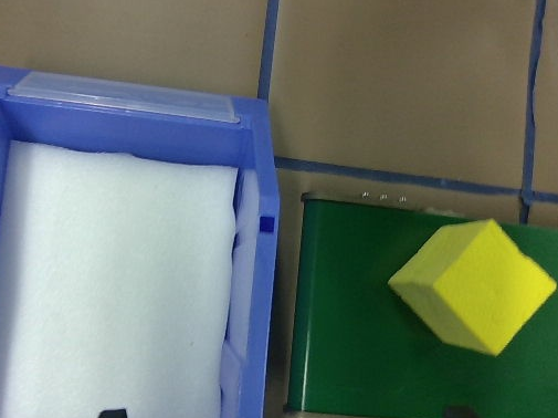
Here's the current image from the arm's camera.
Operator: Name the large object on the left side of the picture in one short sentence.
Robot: It is a blue plastic bin with white padding inside.
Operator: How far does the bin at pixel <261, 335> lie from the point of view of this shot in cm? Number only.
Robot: 27.8
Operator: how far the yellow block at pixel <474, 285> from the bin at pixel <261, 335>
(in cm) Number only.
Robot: 13.4
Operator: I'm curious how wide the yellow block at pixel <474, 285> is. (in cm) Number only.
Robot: 8.2
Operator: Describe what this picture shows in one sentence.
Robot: A blue plastic bin lined with white padding sits on the left, beside a yellow block over a green surface on the right.
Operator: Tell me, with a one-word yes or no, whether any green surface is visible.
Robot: Yes
